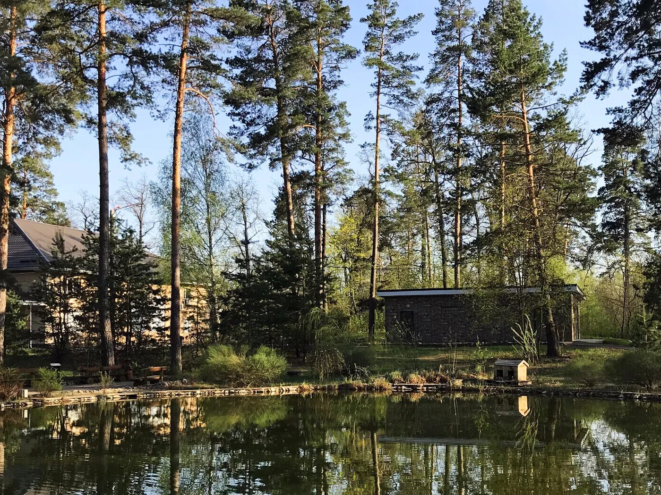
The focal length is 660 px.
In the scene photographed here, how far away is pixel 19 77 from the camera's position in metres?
16.9

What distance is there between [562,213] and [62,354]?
18.2 metres

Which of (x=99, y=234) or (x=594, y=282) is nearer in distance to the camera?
(x=99, y=234)

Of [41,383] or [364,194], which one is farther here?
[364,194]

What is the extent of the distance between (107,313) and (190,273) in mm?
15542

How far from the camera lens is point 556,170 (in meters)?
23.3

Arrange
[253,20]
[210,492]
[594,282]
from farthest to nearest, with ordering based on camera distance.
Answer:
[594,282] → [253,20] → [210,492]

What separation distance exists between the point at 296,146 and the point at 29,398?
13.3 m

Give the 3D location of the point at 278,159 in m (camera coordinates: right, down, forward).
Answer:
(-1.88, -3.24, 25.43)

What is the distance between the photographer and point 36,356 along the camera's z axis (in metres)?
24.3

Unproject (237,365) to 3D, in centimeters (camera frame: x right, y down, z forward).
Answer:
(-256, 332, 1849)

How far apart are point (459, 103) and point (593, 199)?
8.88 meters

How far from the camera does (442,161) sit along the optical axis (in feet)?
102

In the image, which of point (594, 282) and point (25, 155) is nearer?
point (25, 155)

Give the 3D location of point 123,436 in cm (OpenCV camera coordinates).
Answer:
(-359, 332, 1164)

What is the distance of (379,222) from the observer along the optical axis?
33670mm

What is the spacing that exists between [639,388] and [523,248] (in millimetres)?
7260

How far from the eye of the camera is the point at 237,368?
18.5 metres

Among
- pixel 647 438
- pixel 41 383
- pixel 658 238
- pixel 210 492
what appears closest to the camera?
pixel 210 492

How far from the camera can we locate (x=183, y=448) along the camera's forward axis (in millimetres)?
10571

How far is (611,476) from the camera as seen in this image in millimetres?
8028

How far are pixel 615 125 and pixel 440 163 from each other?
35.4 ft

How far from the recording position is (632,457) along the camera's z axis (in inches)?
358
